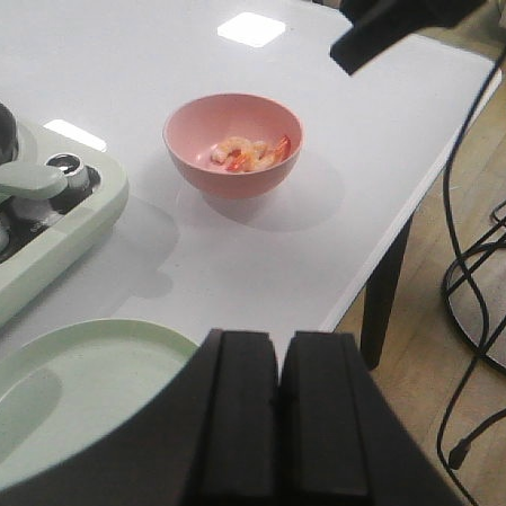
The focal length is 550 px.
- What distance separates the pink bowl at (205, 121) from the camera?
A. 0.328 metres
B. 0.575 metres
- B
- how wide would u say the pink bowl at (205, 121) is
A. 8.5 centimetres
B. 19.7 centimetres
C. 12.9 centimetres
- C
